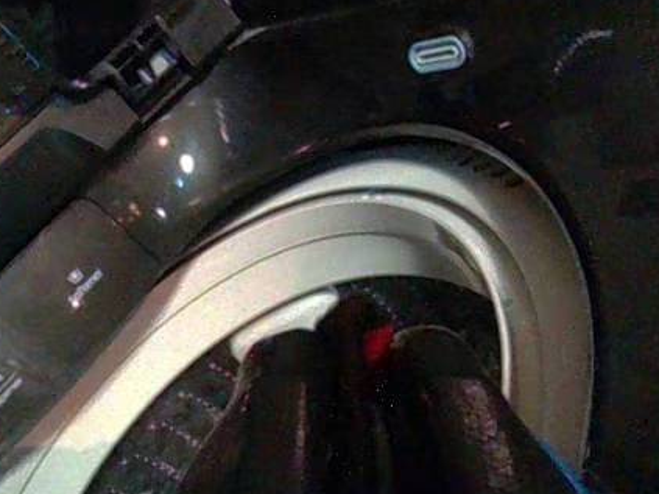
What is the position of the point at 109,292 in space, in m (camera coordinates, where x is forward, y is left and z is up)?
(0.419, 0.149, -0.031)

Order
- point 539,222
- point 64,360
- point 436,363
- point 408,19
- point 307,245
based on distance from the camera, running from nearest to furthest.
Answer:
1. point 436,363
2. point 539,222
3. point 408,19
4. point 64,360
5. point 307,245

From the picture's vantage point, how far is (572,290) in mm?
263

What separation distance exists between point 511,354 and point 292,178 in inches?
8.63

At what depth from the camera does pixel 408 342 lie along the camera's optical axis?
84 mm

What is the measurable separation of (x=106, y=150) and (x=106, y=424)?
0.221 m

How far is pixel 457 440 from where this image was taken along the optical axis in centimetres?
6.5

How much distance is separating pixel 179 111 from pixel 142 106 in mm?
24

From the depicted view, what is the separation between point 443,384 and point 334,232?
0.396m

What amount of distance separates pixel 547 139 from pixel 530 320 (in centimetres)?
8.0

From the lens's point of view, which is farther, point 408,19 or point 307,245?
point 307,245

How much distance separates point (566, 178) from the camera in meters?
0.264

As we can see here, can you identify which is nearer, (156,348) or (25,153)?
(25,153)

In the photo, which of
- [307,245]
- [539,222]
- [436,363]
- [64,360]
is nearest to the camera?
[436,363]

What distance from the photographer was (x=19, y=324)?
15.11 inches

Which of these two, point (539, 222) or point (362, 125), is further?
point (362, 125)

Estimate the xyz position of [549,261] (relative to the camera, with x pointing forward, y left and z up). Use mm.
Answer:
(283, -97, -7)

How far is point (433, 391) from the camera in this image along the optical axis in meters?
0.072

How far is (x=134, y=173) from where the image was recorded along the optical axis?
1.343ft

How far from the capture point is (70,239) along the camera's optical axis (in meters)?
0.396

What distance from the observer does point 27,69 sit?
14.23 inches

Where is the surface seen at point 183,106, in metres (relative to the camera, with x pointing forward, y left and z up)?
(0.410, 0.095, 0.090)

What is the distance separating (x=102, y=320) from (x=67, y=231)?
6.6 cm
